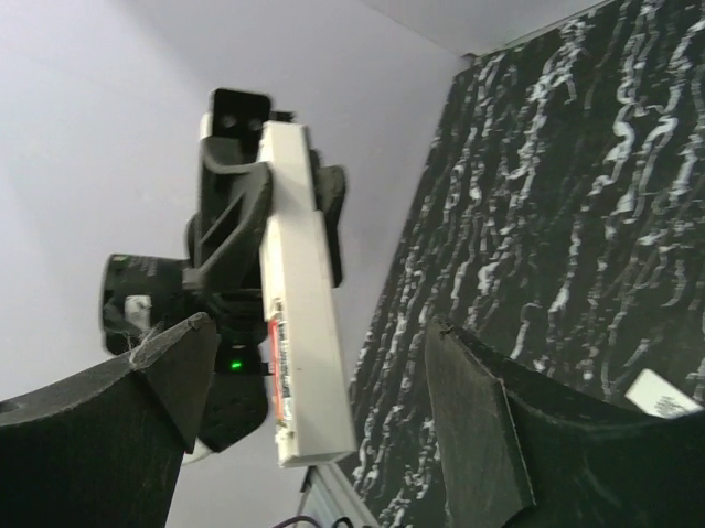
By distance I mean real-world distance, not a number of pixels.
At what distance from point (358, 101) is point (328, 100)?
53 mm

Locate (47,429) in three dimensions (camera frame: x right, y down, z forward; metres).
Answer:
(-0.041, 0.022, 0.063)

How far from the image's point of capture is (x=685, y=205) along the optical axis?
403 millimetres

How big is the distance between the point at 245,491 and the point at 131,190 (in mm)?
533

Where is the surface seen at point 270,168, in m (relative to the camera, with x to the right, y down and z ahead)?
(-0.036, -0.043, 0.212)

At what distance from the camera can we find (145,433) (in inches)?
3.68

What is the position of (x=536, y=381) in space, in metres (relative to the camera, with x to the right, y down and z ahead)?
(0.035, 0.022, 0.090)

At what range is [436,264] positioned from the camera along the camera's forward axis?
0.714m

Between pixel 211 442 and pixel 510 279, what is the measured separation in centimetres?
37.5

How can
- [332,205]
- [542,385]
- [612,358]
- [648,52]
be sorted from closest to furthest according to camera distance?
1. [542,385]
2. [332,205]
3. [612,358]
4. [648,52]

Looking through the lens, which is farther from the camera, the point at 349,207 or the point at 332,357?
the point at 349,207

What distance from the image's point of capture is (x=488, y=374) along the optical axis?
3.64 inches

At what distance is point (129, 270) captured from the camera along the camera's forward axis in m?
0.310

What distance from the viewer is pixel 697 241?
15.14 inches

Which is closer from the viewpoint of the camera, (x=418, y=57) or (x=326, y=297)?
(x=326, y=297)

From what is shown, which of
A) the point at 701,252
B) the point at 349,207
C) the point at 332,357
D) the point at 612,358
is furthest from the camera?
the point at 349,207

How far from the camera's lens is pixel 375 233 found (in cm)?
84.4

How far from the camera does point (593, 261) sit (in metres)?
0.467

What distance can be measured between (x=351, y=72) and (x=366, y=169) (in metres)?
0.162

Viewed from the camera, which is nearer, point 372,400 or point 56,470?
point 56,470

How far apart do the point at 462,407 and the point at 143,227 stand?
0.695 m

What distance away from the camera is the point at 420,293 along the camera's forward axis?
2.375ft
